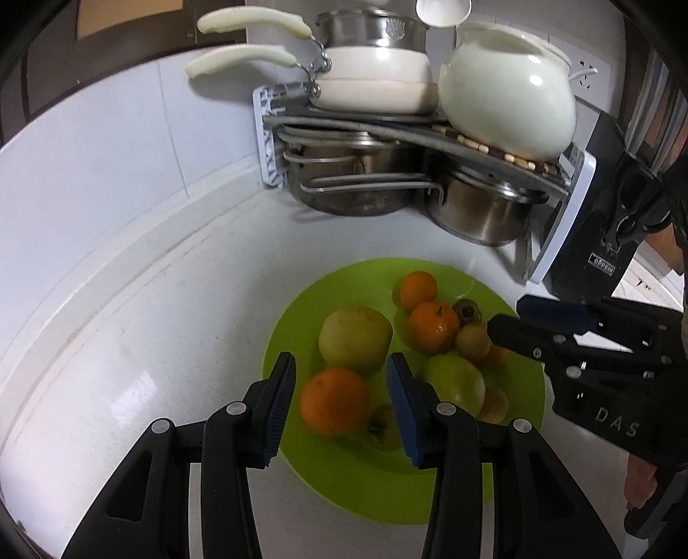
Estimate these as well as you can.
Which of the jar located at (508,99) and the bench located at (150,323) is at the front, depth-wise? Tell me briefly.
the jar
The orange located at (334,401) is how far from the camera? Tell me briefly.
Maybe 5.3 inches.
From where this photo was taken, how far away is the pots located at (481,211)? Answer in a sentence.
It's 10.5 inches away.
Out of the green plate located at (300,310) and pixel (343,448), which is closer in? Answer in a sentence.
The closer one is pixel (343,448).
